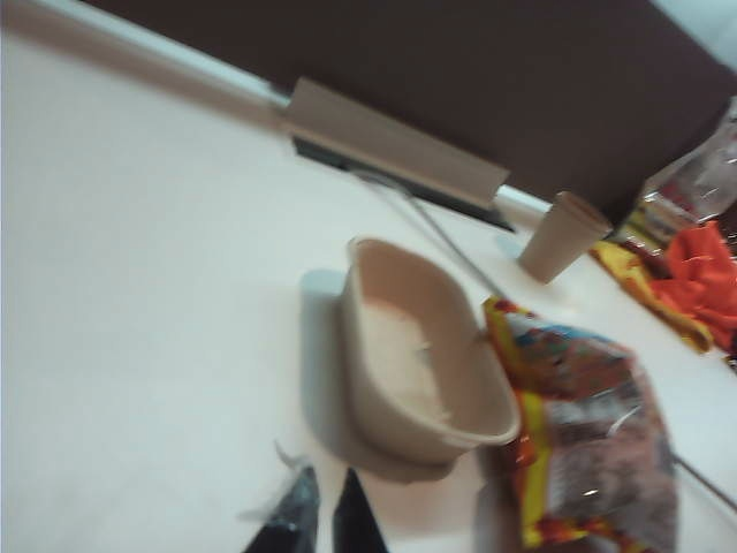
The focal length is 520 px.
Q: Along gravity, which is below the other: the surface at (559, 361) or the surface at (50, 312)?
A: the surface at (50, 312)
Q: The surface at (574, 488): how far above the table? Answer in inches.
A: 2 inches
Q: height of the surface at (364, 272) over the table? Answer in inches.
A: 1 inch
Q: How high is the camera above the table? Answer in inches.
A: 9 inches
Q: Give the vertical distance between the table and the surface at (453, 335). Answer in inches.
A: 1 inch
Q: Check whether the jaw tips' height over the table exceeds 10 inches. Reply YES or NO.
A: NO
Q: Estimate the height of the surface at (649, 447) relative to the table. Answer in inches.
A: 3 inches
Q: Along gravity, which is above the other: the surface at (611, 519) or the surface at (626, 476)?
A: the surface at (626, 476)
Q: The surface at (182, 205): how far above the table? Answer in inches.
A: 0 inches
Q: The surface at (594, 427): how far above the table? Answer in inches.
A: 3 inches
